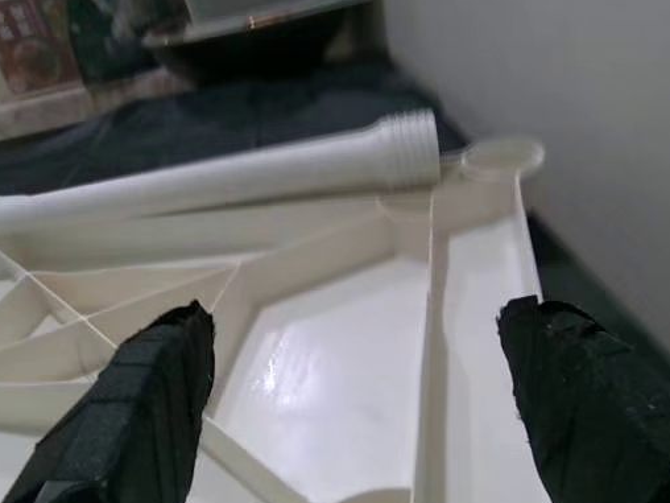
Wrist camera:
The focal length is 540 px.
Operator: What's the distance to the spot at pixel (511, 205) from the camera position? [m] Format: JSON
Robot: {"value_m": 0.34}
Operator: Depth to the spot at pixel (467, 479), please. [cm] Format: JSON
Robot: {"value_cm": 19}
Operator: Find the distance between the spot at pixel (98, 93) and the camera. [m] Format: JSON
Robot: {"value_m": 1.16}
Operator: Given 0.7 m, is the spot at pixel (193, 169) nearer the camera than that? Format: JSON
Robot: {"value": true}
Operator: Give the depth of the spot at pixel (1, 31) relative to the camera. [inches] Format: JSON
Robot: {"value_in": 43}
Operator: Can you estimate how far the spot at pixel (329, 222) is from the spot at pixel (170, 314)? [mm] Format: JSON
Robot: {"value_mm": 280}
